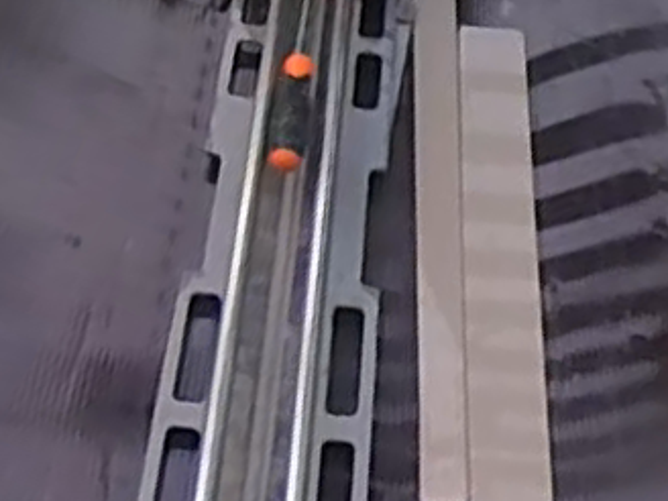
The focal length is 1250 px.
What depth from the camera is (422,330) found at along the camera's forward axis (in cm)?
93.2

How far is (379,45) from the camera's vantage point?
1110 millimetres

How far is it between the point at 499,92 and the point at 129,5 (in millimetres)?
350

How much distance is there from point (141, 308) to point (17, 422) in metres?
0.123

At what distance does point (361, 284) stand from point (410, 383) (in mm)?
90

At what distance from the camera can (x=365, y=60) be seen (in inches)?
42.84

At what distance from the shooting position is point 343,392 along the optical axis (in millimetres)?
874

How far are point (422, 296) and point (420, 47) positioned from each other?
0.274 m

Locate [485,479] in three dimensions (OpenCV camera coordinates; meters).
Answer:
(0.105, 0.158, 0.862)

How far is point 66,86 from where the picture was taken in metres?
1.098

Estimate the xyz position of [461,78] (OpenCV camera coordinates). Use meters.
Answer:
(0.113, -0.152, 1.099)

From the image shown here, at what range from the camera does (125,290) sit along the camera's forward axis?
0.941 m

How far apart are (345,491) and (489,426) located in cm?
12.0

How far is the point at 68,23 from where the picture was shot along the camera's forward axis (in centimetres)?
114.3

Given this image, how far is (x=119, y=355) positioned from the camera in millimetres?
899

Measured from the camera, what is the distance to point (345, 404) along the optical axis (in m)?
0.868

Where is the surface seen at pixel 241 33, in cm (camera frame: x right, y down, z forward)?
(-8.1, -19.3, 112.0)
